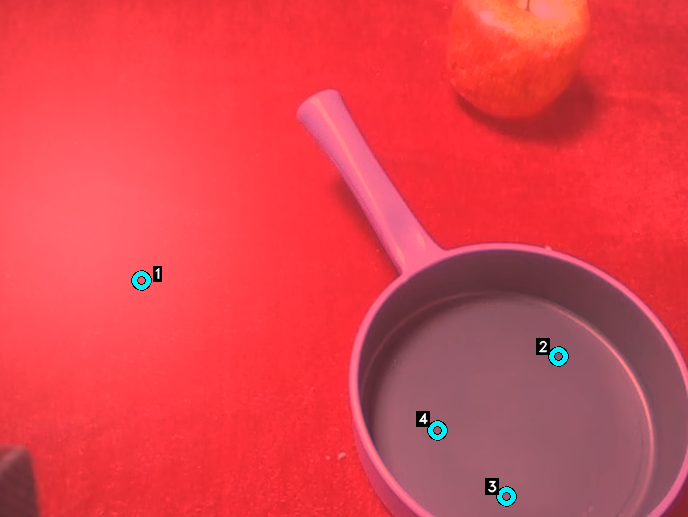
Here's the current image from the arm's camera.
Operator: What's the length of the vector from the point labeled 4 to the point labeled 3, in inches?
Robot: 1.6
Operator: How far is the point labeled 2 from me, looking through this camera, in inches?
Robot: 16.1
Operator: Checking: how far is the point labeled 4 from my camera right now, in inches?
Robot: 15.2
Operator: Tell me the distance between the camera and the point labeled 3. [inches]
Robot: 14.6
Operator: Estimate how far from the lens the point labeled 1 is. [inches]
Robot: 16.7
